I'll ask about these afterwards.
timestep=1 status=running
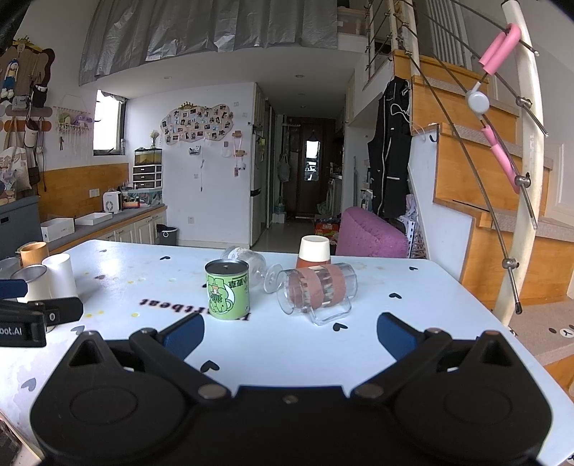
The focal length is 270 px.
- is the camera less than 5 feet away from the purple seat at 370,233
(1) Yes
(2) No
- 1
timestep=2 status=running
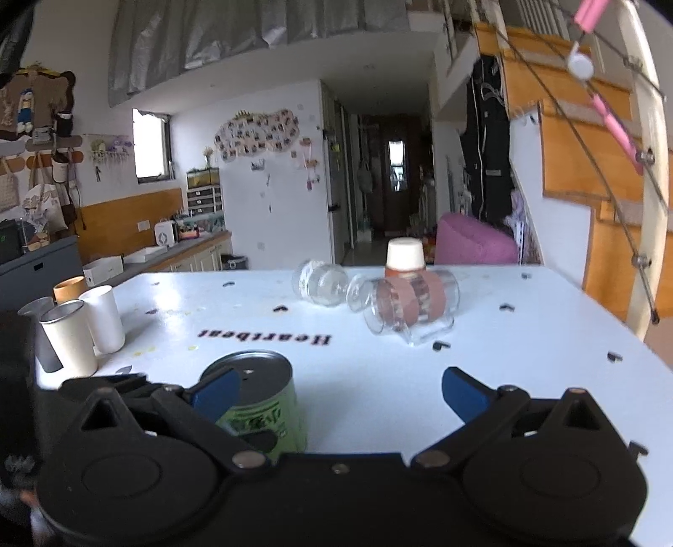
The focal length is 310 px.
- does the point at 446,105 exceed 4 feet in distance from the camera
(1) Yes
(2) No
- 1
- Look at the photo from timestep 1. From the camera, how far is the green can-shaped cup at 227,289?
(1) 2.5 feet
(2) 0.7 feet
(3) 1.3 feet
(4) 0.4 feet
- 3
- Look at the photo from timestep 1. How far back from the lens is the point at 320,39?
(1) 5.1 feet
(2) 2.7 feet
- 1
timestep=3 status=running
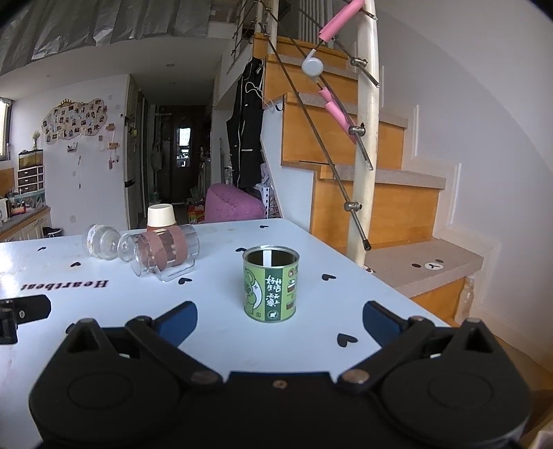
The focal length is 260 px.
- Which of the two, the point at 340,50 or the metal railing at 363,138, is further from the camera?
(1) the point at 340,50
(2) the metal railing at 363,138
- 1
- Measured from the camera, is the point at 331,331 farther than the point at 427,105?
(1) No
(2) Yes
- 1
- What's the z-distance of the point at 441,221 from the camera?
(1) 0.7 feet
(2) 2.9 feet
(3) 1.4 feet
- 2
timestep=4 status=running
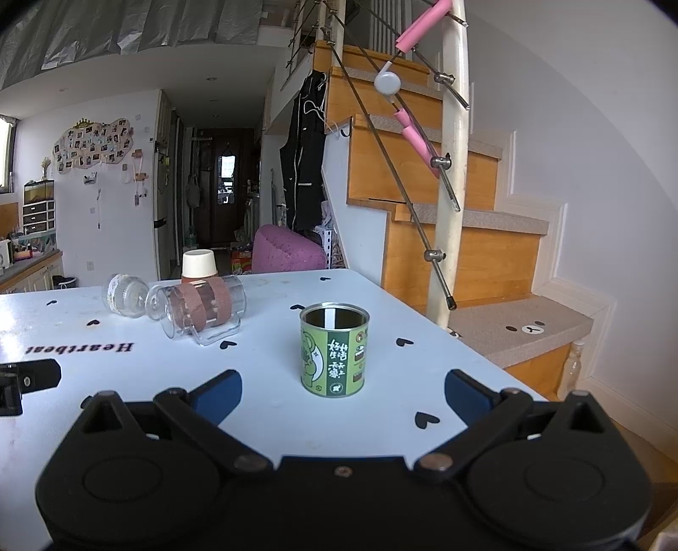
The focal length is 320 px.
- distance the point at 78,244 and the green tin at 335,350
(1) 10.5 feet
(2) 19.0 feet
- 1
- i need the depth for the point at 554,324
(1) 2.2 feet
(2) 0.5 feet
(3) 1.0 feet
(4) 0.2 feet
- 1
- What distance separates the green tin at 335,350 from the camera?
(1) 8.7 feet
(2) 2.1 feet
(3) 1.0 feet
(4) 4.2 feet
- 3
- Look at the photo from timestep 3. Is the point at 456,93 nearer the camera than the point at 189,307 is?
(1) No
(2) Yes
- 1
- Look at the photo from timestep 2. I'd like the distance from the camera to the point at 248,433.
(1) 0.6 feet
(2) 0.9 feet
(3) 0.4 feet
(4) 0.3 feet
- 1
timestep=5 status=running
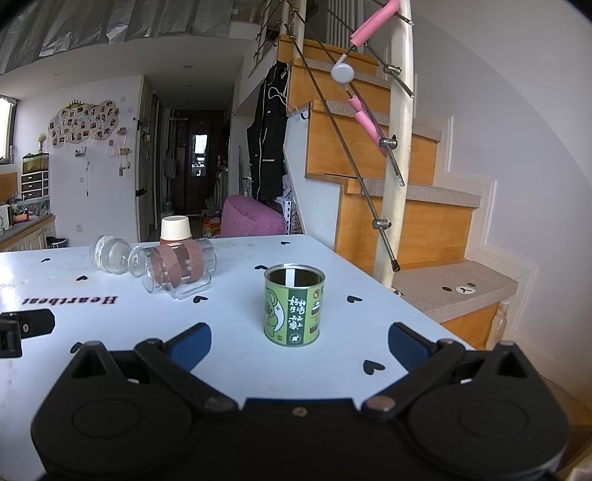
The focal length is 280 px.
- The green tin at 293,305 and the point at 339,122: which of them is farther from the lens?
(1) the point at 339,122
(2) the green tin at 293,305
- 1
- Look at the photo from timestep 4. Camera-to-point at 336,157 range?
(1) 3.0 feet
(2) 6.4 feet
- 1
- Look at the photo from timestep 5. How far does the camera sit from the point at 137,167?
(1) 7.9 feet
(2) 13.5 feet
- 1
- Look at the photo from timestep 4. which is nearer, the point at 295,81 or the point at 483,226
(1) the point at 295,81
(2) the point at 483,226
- 2
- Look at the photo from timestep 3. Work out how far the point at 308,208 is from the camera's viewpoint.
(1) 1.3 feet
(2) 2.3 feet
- 2
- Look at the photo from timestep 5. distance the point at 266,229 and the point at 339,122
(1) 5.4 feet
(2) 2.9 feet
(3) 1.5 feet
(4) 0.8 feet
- 3
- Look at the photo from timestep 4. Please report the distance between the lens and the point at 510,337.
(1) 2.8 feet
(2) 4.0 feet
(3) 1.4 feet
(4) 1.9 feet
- 4
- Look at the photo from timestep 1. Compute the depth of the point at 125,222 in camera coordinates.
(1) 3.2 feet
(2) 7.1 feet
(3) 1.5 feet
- 2
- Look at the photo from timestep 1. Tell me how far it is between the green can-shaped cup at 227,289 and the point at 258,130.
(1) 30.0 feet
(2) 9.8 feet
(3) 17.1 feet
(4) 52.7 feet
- 2
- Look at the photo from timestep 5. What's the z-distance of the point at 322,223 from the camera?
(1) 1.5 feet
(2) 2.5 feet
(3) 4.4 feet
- 2
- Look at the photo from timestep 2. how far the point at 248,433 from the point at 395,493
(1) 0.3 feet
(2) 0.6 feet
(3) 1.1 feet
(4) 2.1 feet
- 2
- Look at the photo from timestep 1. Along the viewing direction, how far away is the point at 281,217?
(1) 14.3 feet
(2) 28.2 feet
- 1
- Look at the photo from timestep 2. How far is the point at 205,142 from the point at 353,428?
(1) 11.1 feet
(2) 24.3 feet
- 1
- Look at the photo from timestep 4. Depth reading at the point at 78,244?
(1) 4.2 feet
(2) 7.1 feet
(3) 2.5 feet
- 2
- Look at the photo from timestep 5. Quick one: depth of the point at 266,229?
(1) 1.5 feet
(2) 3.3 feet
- 2
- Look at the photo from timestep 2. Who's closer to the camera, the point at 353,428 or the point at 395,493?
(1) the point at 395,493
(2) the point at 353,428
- 1
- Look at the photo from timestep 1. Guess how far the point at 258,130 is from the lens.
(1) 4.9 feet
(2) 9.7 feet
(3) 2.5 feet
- 2
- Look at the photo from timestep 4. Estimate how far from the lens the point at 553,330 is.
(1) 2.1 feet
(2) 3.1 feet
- 1
